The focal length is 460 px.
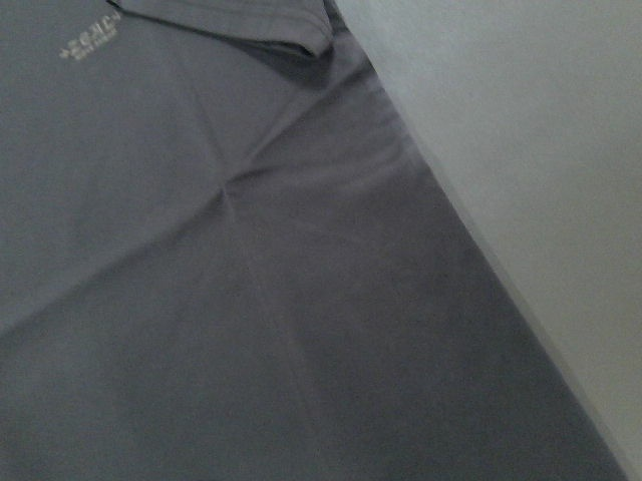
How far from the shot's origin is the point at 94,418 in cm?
28.0

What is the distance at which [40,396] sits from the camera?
0.958 ft

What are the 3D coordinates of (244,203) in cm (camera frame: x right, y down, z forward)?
(-4.5, -2.0, 27.0)

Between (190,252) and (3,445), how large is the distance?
0.585ft

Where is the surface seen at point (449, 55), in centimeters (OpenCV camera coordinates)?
(6.9, -9.9, 25.0)

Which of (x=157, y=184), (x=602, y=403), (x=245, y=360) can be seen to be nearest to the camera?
(x=602, y=403)

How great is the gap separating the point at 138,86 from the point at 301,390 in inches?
8.50

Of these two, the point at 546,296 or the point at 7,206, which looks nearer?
the point at 546,296

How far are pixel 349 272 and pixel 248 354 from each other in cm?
7.3

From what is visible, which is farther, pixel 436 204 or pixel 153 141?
pixel 153 141

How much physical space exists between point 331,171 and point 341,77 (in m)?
0.055

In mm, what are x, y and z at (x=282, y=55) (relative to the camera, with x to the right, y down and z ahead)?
(-24, -109, 274)

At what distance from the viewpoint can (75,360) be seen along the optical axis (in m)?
0.288

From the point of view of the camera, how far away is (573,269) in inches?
8.77

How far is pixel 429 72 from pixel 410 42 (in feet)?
0.070

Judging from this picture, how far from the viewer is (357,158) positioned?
0.839ft

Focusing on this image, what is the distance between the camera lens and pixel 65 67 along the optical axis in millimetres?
318

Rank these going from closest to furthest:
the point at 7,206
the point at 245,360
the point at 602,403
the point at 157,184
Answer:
1. the point at 602,403
2. the point at 245,360
3. the point at 157,184
4. the point at 7,206

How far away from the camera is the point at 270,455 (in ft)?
0.816

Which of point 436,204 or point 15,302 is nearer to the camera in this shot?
point 436,204

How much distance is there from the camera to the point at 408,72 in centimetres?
25.5

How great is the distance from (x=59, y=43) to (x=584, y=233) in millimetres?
351

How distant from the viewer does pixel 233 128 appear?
0.912ft
